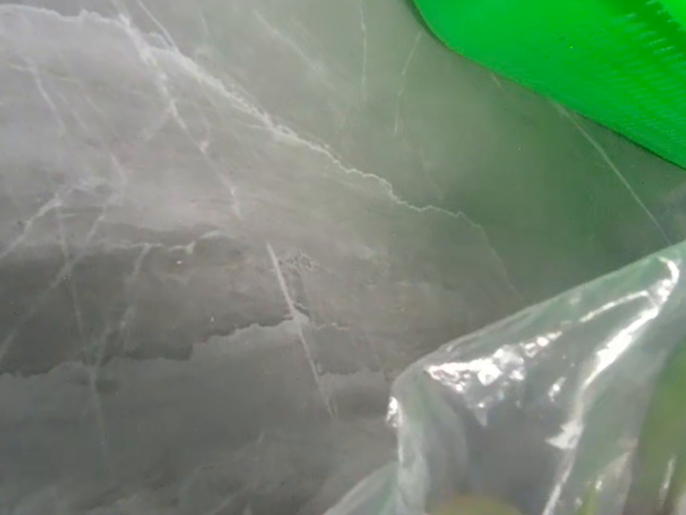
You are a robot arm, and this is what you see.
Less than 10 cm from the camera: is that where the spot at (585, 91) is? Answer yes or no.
No.
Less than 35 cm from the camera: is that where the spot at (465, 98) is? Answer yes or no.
Yes.
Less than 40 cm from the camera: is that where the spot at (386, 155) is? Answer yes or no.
Yes.
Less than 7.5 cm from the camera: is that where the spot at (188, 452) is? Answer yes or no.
No.
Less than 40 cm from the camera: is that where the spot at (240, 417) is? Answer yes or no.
Yes.
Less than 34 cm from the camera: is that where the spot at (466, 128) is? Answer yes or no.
Yes.
